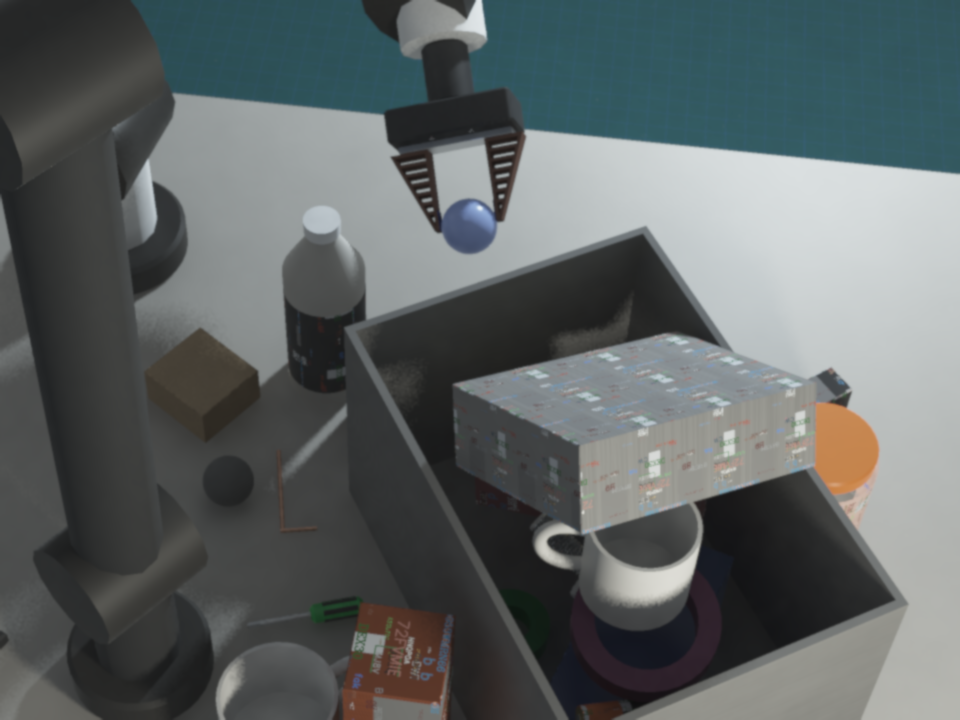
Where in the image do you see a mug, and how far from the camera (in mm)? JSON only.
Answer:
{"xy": [635, 546], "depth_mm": 1410}

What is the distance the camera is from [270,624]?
1.53 m

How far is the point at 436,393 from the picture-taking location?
5.099 feet

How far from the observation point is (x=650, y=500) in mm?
1292

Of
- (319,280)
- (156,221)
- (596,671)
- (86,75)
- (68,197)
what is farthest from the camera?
(156,221)

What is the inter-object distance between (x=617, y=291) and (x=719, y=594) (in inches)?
10.21

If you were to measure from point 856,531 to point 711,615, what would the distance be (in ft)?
0.41

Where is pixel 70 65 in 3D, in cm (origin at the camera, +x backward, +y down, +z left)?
(-95.0, -14.6, 20.4)

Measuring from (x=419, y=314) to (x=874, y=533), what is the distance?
0.45 m

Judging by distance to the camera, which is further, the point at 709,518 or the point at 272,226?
the point at 272,226

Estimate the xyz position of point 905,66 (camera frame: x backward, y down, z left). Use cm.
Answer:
(-325.8, -50.0, -72.5)

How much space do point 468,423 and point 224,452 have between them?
343mm

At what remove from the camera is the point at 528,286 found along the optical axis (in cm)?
149.9

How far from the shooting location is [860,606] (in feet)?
4.49

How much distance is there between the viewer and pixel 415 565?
4.858 feet

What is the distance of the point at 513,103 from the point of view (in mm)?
1589

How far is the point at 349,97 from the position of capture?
316.2 cm

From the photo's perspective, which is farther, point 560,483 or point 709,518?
point 709,518
